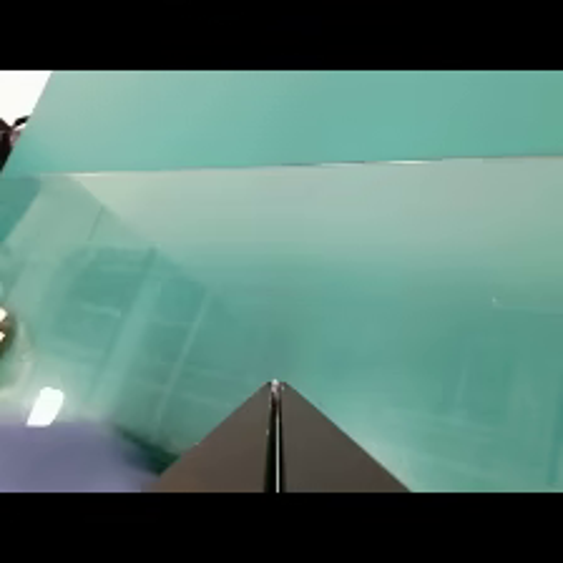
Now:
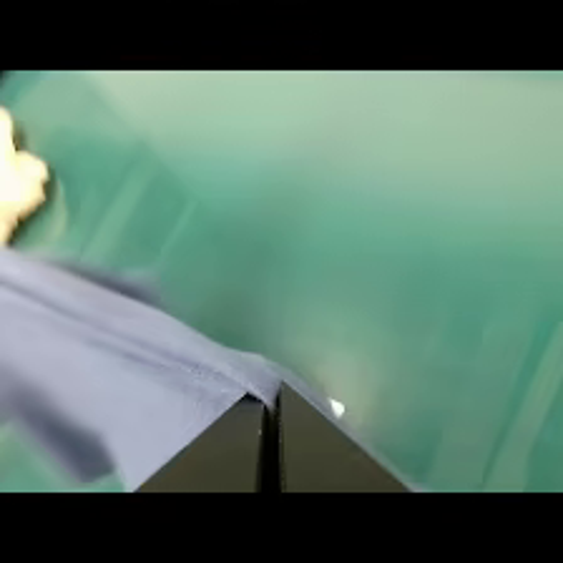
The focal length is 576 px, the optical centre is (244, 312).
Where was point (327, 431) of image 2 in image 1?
on the gripper
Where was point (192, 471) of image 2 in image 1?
on the gripper
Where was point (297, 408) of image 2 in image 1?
on the gripper
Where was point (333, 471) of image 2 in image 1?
on the gripper
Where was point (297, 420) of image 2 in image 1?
on the gripper
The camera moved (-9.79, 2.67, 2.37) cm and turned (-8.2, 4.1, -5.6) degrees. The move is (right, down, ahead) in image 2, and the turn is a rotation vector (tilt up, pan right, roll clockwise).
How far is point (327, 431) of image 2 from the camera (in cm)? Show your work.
Match in image 1: it moves with the camera, so can't triangulate
Depth by eye ≈ 13.1 cm
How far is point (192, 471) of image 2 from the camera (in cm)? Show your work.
Match in image 1: it moves with the camera, so can't triangulate
Depth by eye ≈ 11.1 cm
